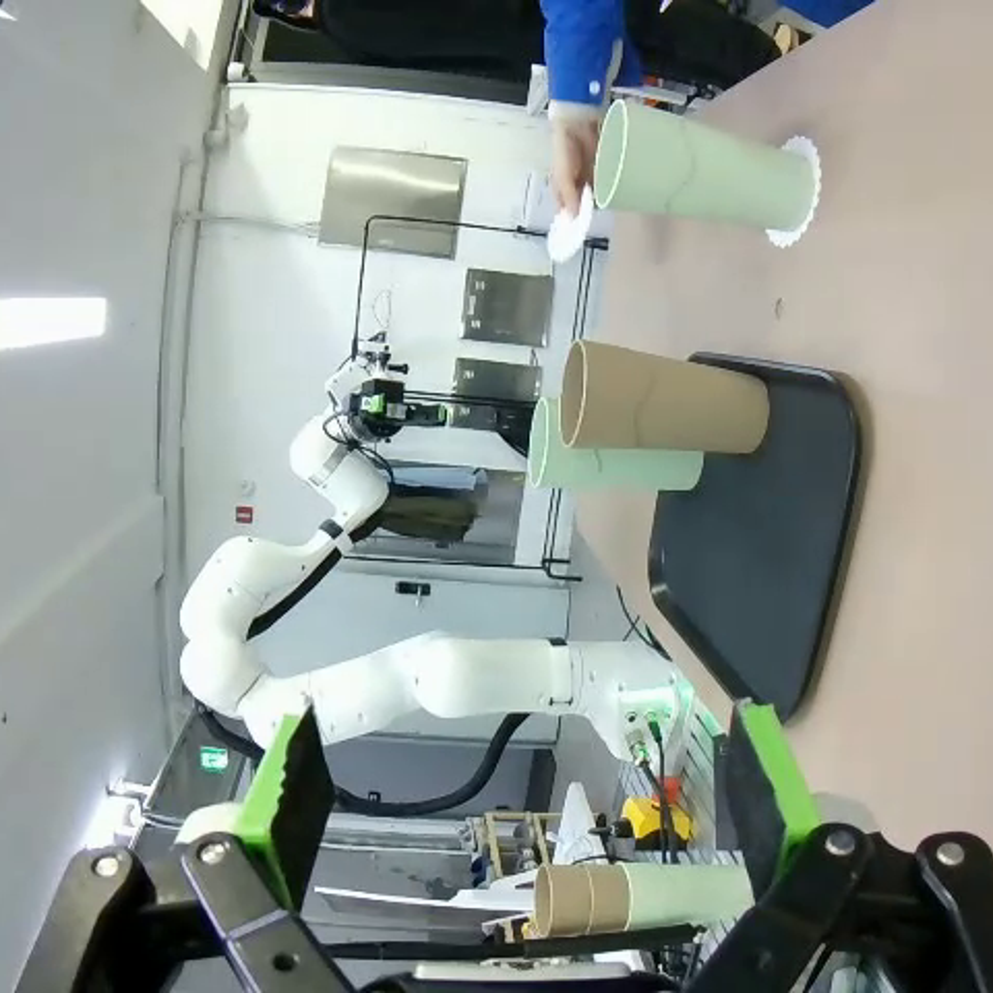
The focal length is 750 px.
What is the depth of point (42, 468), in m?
2.666
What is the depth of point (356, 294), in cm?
410.5
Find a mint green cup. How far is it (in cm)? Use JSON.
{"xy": [665, 164], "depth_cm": 48.3}
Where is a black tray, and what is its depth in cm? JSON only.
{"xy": [747, 547], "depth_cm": 60.0}
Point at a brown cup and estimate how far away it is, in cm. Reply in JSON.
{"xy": [627, 398], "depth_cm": 54.7}
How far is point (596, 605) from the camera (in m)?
4.052
